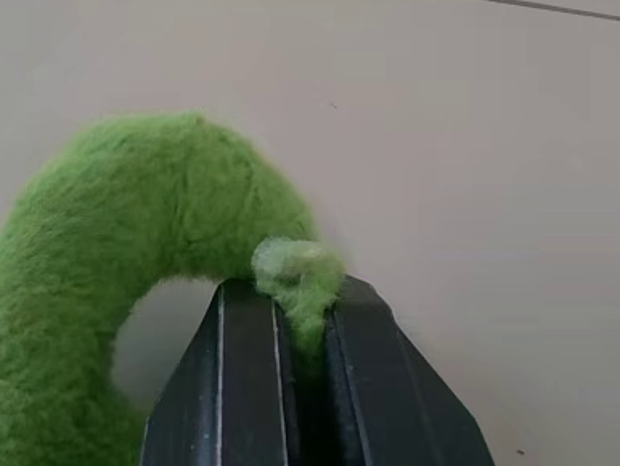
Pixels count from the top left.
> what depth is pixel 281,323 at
78 millimeters.
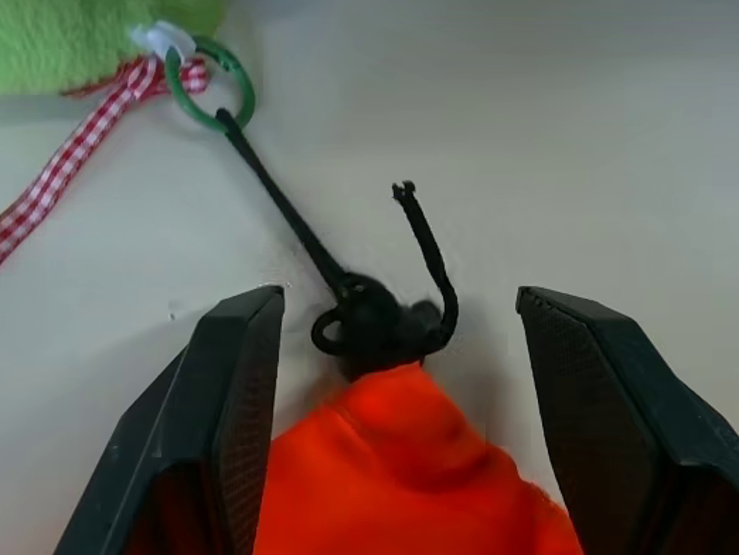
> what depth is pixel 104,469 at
59 millimeters.
